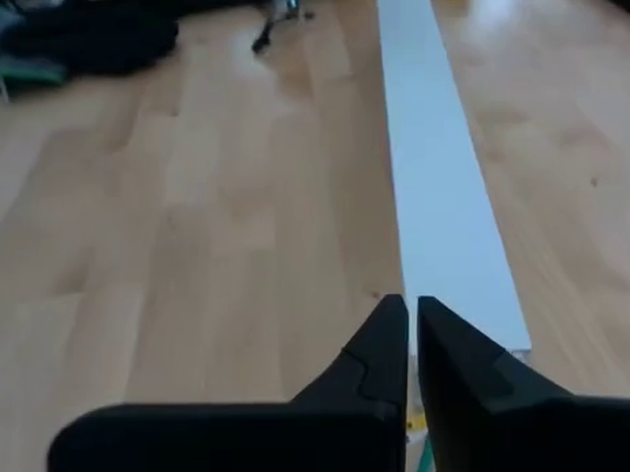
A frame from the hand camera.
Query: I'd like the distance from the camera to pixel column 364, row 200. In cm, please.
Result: 31.8cm
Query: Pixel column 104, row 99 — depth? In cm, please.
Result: 49.8cm
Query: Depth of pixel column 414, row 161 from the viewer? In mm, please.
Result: 267mm
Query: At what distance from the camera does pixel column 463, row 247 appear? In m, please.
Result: 0.216m
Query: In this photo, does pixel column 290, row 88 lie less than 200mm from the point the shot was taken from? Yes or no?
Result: no
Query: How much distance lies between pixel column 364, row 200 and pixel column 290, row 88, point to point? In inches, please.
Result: 7.4in
